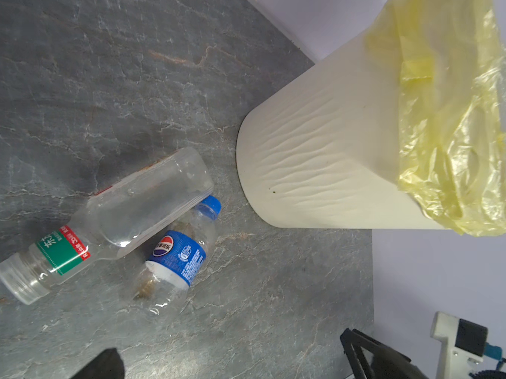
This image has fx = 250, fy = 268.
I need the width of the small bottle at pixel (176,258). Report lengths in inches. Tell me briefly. About 2.1 inches, judging by the image.
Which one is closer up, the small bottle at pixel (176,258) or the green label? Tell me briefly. The green label is nearer the lens.
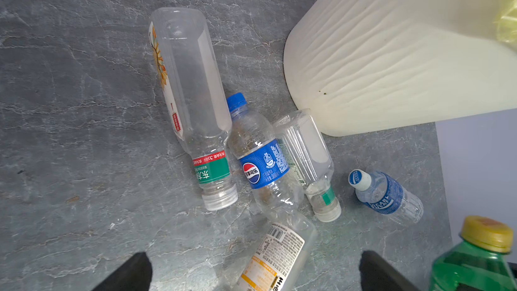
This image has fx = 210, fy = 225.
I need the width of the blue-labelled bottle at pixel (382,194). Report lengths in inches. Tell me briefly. About 2.3 inches, judging by the image.
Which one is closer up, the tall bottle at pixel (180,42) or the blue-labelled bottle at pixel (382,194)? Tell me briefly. The tall bottle is nearer the lens.
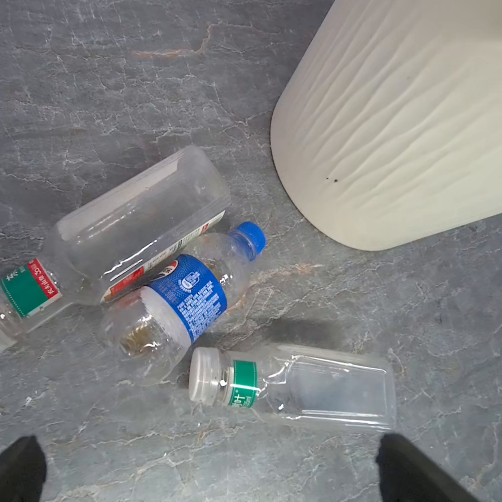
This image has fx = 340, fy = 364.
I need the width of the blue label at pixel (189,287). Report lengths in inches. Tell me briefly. About 2.1 inches, judging by the image.
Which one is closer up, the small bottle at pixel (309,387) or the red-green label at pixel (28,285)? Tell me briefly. The red-green label is nearer the lens.
